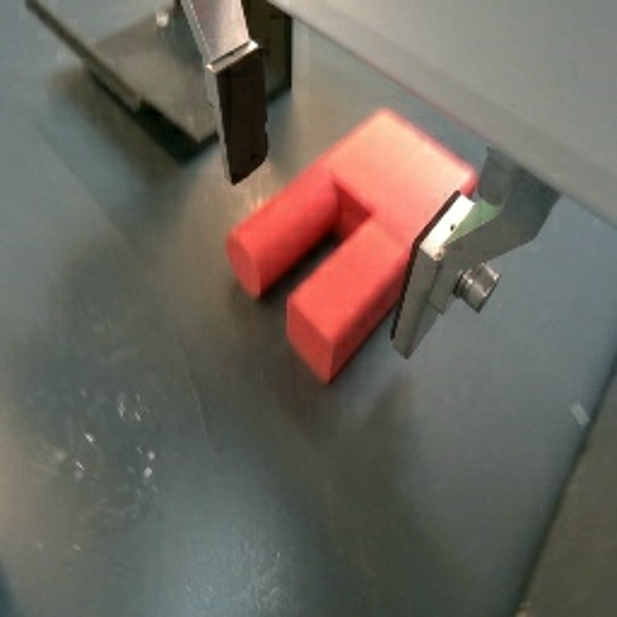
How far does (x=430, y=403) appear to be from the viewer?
0.480 ft

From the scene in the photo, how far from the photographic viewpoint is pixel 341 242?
18.5cm

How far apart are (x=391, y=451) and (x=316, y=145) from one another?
0.460 ft

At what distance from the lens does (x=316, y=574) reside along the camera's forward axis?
119 millimetres

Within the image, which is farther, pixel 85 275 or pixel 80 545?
pixel 85 275

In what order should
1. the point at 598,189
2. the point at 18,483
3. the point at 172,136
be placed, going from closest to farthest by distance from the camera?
the point at 598,189 < the point at 18,483 < the point at 172,136

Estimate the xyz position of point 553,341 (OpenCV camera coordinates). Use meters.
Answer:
(0.109, 0.011, 0.161)

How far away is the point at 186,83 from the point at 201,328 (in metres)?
0.139

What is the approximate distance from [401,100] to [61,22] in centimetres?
20.1

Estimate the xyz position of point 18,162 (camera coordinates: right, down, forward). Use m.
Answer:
(-0.158, -0.061, 0.208)

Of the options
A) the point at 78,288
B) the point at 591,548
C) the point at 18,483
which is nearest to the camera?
the point at 591,548

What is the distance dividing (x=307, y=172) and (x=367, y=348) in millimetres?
66

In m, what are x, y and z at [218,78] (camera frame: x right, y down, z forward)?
(-0.030, -0.062, 0.135)

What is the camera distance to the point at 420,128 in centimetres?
23.0

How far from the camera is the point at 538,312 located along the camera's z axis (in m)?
0.168

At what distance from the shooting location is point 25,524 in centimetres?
12.3

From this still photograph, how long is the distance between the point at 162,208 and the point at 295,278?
7.7cm

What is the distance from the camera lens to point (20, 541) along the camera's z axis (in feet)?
0.397

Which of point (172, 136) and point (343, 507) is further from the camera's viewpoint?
point (172, 136)

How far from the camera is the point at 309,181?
168 mm

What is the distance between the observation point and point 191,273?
0.174 m

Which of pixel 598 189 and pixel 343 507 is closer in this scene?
pixel 598 189

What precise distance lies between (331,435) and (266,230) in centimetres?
6.6
